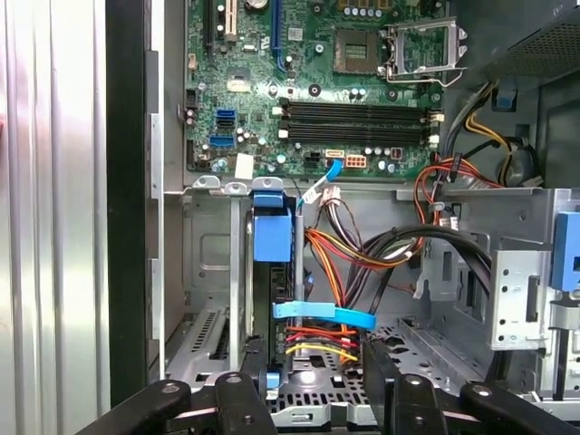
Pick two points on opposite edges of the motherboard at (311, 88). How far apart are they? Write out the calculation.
Real size: about 24.6 cm
Opposite edges: (186, 88), (441, 90)
Size in pixels = sqrt((441 - 186)^2 + (90 - 88)^2) = 255 px
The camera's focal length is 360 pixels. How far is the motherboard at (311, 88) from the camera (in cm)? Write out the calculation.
Distance from the camera = focal length * real size / size in pixels = 360 * 24.6 / 255 = 34.7 cm
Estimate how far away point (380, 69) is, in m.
0.344
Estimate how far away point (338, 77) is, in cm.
34.4
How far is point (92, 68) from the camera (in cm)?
34.6
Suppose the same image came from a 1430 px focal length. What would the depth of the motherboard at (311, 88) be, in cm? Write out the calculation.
Distance from the camera = focal length * real size / size in pixels = 1430 * 24.6 / 255 = 138.0 cm
